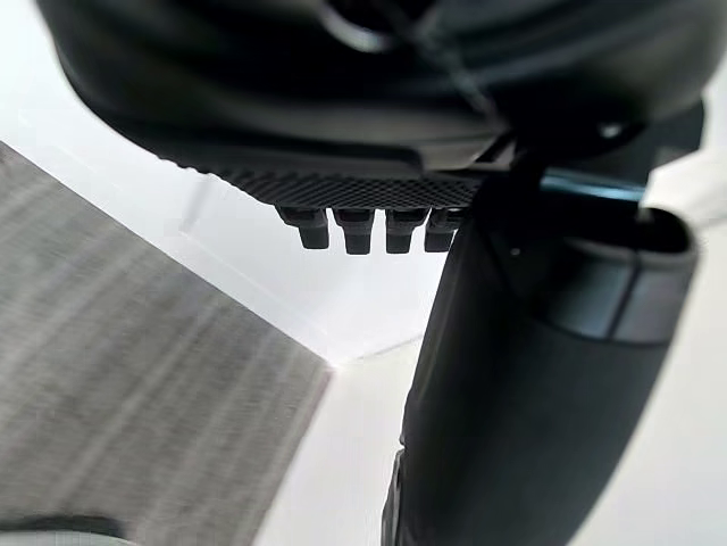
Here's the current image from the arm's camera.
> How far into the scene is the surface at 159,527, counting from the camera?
47.6 centimetres.
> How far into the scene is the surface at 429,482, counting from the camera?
6.4 centimetres.
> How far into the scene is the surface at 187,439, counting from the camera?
53.3 centimetres.
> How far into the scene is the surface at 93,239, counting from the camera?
55.2 centimetres.
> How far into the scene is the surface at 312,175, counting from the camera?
6.5 centimetres.
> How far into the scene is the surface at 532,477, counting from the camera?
5.4 centimetres.
